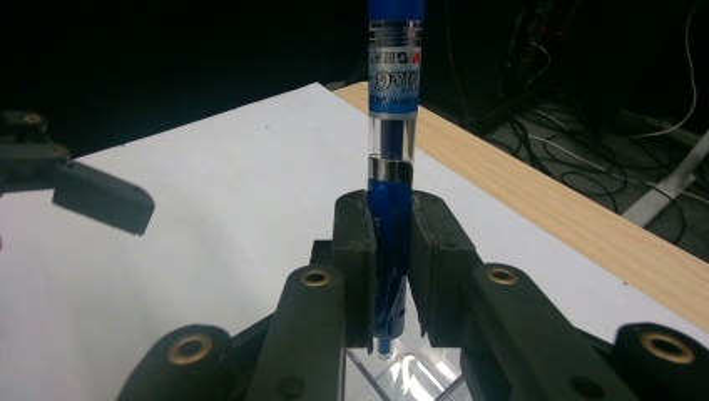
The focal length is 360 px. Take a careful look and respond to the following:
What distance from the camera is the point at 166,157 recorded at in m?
0.36

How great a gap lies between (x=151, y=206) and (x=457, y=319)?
0.15 m

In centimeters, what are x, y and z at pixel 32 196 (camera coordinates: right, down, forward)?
(-28.0, -0.3, 31.5)

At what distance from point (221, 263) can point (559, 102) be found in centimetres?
190.0

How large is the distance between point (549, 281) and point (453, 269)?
0.737 ft

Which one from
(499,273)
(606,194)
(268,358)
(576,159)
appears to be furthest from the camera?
(576,159)

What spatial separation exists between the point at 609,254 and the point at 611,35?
4.487ft

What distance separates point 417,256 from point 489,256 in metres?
0.21

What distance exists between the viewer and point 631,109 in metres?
1.47

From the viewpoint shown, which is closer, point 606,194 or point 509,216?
point 509,216

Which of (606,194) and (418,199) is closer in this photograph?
(418,199)

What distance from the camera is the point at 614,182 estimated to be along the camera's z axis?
1335mm

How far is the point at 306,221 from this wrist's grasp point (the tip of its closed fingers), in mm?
196

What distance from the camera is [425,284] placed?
0.264ft

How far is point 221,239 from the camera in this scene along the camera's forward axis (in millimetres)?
285

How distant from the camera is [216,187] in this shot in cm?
32.9

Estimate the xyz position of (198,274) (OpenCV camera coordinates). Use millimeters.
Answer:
(-112, 54, 261)

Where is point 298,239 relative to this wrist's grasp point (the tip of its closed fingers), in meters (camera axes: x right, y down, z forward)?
(-0.052, 0.025, 0.175)

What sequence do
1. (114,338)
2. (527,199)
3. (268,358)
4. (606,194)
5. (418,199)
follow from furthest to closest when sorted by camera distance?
(606,194)
(527,199)
(114,338)
(418,199)
(268,358)

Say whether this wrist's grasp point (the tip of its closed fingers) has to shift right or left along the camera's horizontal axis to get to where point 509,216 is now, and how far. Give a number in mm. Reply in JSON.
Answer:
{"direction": "right", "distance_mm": 123}

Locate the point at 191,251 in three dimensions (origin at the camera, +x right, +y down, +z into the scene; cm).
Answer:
(-12.4, 3.9, 27.7)

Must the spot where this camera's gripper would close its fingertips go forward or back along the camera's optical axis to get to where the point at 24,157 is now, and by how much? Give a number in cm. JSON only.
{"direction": "forward", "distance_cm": 3.7}

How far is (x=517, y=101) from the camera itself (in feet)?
5.14

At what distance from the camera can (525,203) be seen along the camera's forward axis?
0.35 metres

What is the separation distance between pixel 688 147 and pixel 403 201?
6.218 feet

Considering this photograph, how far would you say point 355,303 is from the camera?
3.02 inches

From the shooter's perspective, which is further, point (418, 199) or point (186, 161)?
point (186, 161)
